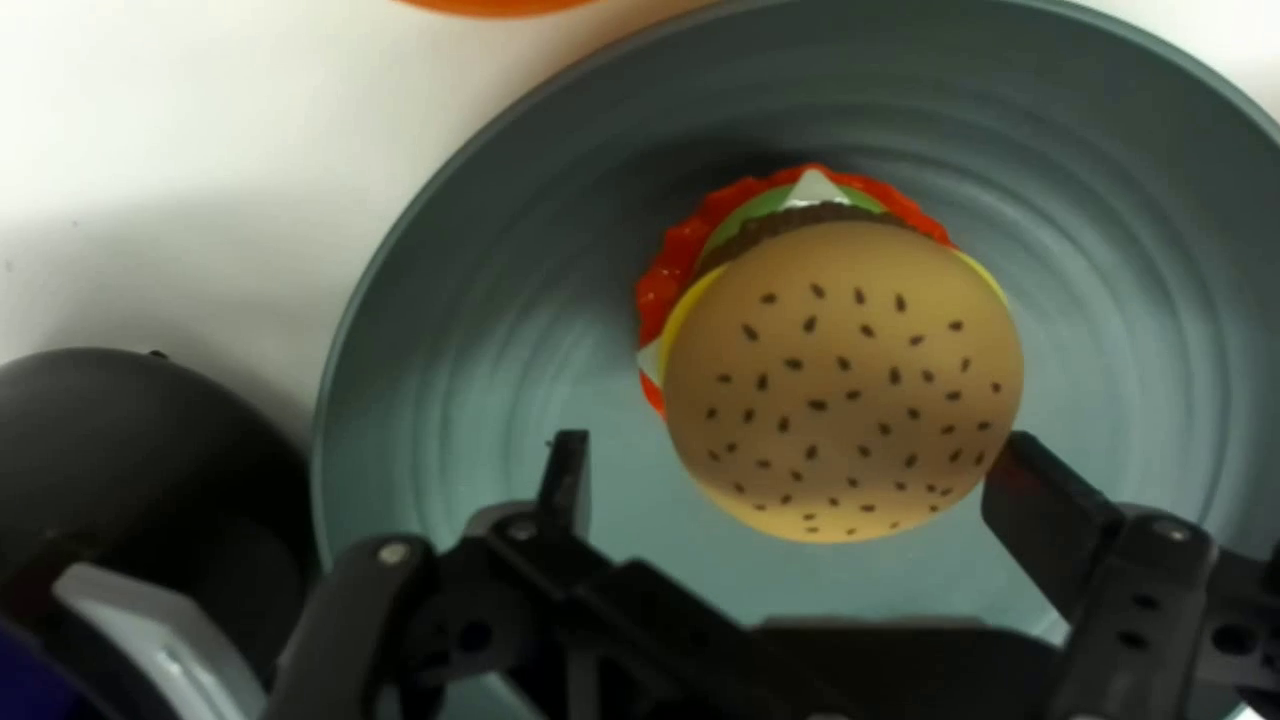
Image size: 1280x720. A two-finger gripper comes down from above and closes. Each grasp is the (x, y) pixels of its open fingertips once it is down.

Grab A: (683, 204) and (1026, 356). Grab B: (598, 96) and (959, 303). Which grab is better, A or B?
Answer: A

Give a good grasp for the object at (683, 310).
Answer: [[625, 429], [1016, 235]]

